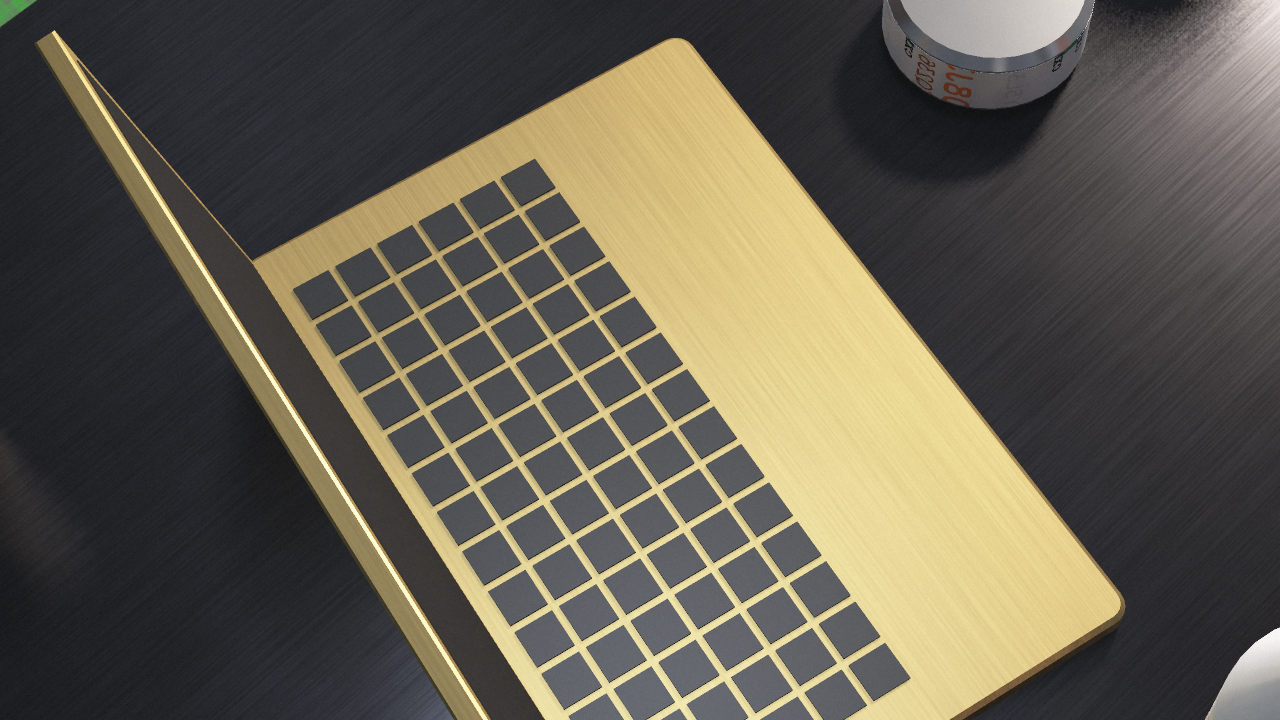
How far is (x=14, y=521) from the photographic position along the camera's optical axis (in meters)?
0.927

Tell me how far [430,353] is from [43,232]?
0.174 m

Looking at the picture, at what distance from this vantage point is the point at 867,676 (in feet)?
2.866

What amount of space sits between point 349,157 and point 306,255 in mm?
56

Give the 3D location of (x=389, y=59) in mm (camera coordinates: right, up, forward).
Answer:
(-105, 126, 1021)

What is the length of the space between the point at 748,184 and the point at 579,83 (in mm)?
91

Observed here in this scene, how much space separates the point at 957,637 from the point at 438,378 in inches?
8.69

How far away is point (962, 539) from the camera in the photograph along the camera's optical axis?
899 millimetres

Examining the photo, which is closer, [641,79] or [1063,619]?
[1063,619]

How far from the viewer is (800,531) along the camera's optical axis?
0.901 m

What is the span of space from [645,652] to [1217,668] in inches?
8.19

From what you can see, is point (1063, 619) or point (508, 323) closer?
point (1063, 619)

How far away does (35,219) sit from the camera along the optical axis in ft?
3.246

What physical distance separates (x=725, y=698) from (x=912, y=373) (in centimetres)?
15.0

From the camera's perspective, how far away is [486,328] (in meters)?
0.946

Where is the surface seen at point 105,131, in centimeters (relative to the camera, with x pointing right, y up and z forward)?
(-17.0, 7.3, 77.5)

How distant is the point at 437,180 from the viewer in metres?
0.978

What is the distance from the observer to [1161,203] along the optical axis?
97.7 centimetres

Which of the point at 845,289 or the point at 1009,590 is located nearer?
the point at 1009,590

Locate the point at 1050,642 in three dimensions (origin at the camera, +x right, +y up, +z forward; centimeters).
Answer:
(14.8, -10.2, 87.9)

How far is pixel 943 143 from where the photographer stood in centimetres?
99.4
